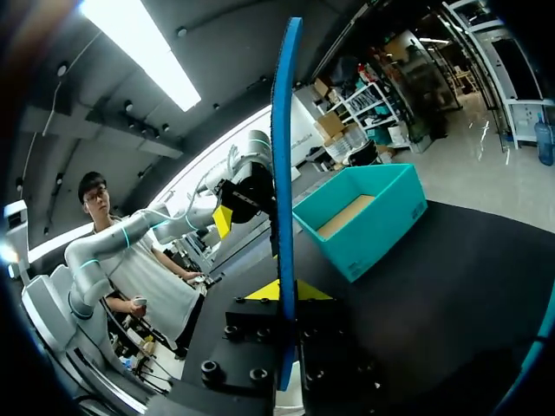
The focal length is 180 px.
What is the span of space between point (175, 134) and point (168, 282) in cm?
438.5

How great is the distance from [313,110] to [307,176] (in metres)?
3.43

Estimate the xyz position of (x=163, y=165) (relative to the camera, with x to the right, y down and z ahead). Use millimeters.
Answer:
(-3527, -1330, 4087)

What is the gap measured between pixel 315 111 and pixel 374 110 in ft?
6.65

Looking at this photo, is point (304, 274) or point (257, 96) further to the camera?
point (257, 96)

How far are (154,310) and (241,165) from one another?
0.88 m

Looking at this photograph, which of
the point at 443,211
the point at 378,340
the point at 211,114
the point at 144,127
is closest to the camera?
the point at 378,340

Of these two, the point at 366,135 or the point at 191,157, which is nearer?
the point at 366,135

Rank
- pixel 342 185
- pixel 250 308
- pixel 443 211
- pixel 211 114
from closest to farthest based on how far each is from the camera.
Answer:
pixel 250 308 → pixel 443 211 → pixel 342 185 → pixel 211 114

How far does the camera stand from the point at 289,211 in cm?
8.1

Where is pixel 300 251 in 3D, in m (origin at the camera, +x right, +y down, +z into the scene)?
(0.041, 0.145, 0.679)

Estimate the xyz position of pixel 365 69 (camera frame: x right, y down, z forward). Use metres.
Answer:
(1.243, -2.360, 2.102)

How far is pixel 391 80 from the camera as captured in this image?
1.97 meters

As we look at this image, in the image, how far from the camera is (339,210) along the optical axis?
733 millimetres

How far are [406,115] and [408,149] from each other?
78.5 centimetres

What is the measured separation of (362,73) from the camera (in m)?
2.20

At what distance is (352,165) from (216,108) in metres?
4.20

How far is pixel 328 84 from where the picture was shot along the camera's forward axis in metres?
3.65

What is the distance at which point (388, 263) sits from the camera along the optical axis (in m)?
0.36

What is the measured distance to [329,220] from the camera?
2.404 ft

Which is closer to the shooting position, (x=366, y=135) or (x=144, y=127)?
(x=144, y=127)

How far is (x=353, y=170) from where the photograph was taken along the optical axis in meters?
0.66

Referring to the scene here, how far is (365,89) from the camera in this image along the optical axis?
2505mm
